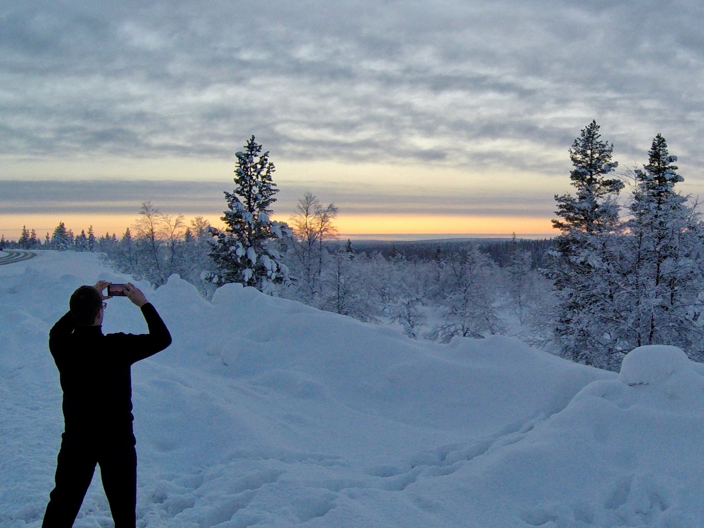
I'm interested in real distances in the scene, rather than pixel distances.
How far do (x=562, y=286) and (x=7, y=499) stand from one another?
786 inches

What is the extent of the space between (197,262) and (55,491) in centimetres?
6563

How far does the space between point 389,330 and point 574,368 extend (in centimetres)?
367

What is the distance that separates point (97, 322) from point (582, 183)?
22.1 meters

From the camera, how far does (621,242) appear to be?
15825mm

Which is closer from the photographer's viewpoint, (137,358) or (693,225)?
(137,358)

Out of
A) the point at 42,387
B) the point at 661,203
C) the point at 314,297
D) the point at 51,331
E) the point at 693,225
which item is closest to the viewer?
the point at 51,331

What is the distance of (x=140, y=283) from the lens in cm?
1939

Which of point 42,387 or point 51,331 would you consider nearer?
point 51,331

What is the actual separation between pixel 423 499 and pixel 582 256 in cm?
1475

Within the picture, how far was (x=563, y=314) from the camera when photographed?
59.9ft

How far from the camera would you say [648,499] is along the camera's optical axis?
4238mm

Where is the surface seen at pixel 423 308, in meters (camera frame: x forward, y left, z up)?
(76.92, -11.47, -7.07)

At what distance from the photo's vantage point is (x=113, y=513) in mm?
3184

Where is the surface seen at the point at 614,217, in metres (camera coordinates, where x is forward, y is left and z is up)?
(17.13, -9.36, 1.67)

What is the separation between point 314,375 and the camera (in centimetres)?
861

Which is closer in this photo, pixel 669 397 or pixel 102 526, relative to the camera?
pixel 102 526

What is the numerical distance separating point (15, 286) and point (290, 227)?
1410cm

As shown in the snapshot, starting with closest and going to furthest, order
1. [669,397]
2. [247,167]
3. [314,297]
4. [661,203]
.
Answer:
[669,397] → [661,203] → [247,167] → [314,297]

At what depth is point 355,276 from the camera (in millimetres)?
32155

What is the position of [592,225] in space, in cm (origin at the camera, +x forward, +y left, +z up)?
(2008, -1003, 161)

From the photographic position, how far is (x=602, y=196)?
20.2 metres

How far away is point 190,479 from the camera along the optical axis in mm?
4778
